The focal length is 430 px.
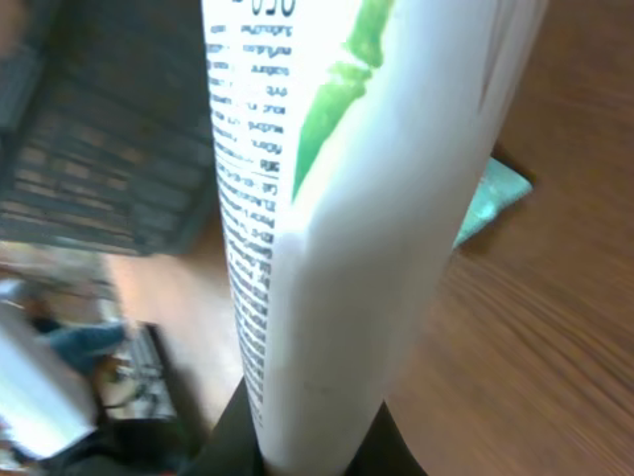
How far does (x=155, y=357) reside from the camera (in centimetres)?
59.5

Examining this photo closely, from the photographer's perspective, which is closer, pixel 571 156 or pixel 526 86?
pixel 571 156

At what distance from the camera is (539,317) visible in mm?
302

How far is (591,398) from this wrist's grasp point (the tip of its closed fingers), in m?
0.256

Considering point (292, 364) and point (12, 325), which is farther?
point (12, 325)

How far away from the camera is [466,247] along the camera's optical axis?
352 mm

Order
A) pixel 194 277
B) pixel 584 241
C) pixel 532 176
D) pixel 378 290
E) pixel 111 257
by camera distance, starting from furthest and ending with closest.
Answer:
pixel 111 257 > pixel 194 277 > pixel 532 176 > pixel 584 241 > pixel 378 290

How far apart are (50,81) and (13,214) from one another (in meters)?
0.160

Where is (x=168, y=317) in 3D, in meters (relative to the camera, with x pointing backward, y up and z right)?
(-0.629, -0.119, -0.221)

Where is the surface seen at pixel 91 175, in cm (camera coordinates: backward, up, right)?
(-49.5, 7.4, -26.7)

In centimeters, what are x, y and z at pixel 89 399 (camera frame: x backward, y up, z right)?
(-40.2, -15.6, -22.0)

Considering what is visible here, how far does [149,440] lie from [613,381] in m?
0.438

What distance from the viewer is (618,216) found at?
0.943 feet

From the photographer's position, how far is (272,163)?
2.03 inches

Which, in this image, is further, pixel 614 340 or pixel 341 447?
pixel 614 340

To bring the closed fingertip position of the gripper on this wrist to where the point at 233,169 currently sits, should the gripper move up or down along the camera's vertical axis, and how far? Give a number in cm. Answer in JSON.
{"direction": "up", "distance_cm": 4.4}

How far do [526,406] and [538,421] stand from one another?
1.1cm

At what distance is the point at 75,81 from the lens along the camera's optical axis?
42.6 cm

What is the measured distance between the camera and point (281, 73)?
47 mm

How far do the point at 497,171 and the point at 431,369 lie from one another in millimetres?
164

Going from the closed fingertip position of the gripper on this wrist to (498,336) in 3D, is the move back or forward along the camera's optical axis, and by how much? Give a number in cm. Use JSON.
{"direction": "forward", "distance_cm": 22.2}

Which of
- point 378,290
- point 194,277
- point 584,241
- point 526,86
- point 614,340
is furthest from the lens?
point 194,277

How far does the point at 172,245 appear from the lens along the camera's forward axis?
629mm

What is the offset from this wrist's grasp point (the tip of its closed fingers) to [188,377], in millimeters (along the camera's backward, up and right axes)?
(-464, -149, -166)

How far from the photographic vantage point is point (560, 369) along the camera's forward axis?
0.937ft
